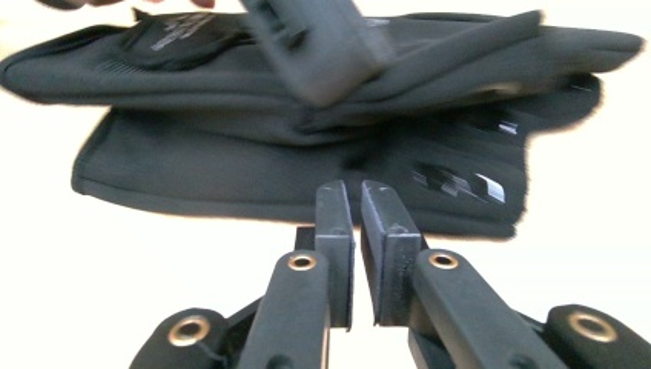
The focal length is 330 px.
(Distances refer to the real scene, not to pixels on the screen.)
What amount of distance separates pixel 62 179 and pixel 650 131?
0.258 metres

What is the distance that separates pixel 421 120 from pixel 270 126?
6.8 centimetres

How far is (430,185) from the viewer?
5.03 inches

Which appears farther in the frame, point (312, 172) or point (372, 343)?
point (312, 172)

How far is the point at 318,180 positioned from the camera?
127 mm

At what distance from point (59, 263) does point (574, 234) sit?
0.200 metres

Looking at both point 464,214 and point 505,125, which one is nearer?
point 464,214

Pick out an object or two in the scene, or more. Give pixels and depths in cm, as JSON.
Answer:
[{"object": "black glove", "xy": [231, 168], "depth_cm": 13.0}]

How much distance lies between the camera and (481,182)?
12.3 centimetres

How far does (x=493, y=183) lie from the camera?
12.2 centimetres

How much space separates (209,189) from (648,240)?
0.165 meters

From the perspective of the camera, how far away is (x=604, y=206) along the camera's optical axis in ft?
0.428

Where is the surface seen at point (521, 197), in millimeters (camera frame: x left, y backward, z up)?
(-70, -117, -4)

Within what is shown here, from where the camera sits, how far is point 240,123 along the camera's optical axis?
0.139 m

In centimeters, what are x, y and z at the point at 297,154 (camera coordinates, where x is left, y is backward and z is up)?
(1.1, -13.4, 1.2)

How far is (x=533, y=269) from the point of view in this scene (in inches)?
4.43

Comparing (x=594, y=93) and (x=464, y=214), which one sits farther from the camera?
(x=594, y=93)

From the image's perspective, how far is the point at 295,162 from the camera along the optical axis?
0.131 m
